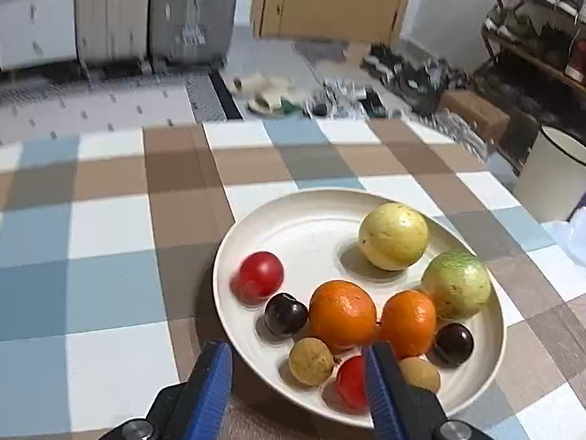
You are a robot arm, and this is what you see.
> After mirroring the image horizontally, which of the two has the smaller x coordinate, the red tomato at pixel (260,276) or the green fruit at pixel (454,279)?
The green fruit
> If one person said the red tomato at pixel (260,276) is left of the brown round fruit at pixel (417,370) and another said the brown round fruit at pixel (417,370) is left of the red tomato at pixel (260,276), which claim would be right, the first claim or the second claim?
The first claim
> Which way, left or right, should the brown round fruit at pixel (417,370) be pushed, as seen from the camera, to bring it to the middle of the picture?
Left
